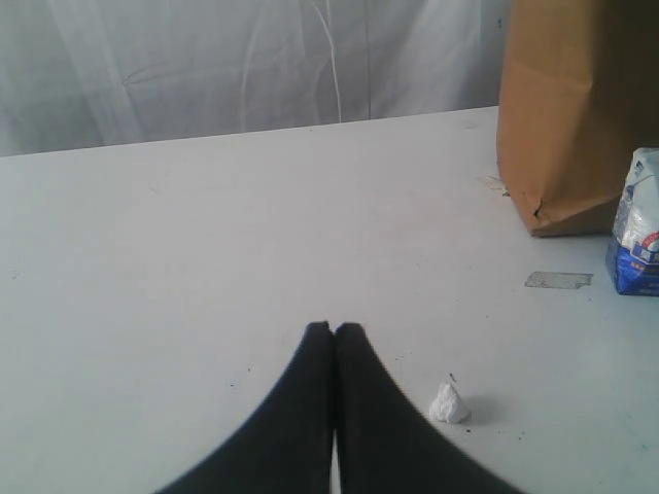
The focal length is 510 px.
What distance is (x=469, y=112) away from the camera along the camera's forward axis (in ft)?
2.41

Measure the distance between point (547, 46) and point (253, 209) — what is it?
30.4 cm

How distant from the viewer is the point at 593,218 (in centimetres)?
40.9

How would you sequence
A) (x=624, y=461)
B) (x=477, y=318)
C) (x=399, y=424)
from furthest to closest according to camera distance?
(x=477, y=318)
(x=624, y=461)
(x=399, y=424)

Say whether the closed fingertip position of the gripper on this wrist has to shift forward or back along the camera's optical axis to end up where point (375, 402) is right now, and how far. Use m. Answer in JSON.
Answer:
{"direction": "back", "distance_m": 0.038}

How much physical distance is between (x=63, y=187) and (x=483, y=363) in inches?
20.09

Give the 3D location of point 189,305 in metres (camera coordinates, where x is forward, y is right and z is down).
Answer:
(0.398, -0.109, 0.063)

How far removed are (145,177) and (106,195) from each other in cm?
5.2

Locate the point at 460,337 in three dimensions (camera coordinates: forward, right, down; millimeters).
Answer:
(350, 91, 78)

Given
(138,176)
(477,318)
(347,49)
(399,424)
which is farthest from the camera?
(347,49)

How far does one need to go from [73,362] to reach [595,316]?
365 millimetres

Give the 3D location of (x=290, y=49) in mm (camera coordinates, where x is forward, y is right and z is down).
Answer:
(765, -57, -262)

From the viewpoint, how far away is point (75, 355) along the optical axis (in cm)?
35.9

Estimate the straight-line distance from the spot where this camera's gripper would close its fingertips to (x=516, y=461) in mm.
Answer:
203

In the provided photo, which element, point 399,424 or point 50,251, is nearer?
point 399,424

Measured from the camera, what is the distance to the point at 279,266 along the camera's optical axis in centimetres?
43.6

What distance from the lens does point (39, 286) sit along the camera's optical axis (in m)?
0.43

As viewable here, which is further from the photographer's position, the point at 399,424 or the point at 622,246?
the point at 622,246

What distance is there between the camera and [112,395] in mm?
326

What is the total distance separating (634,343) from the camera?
336mm

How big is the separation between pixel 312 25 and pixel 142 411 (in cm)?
60.6

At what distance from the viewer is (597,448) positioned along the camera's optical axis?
0.900 feet

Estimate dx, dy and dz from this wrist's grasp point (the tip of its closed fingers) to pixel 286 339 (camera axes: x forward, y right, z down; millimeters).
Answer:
(239, -31, 50)

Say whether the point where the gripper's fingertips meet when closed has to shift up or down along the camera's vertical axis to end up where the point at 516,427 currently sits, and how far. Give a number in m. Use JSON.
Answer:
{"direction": "down", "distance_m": 0.083}

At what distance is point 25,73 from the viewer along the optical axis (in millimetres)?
709

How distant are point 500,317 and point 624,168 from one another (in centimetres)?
14.4
